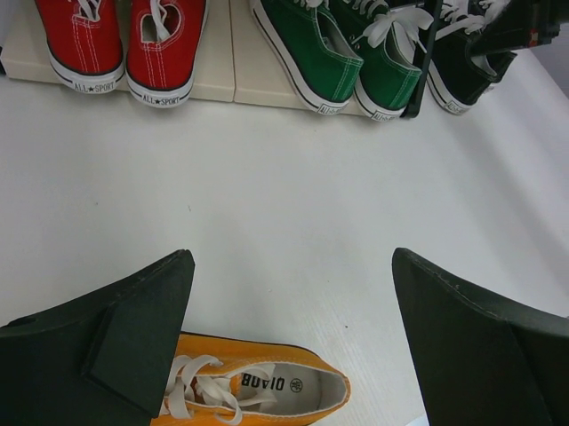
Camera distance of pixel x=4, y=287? 28.3 centimeters
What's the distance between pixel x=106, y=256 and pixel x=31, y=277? 5.9 centimeters
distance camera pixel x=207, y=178 37.5 centimeters
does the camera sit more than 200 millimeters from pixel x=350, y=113 Yep
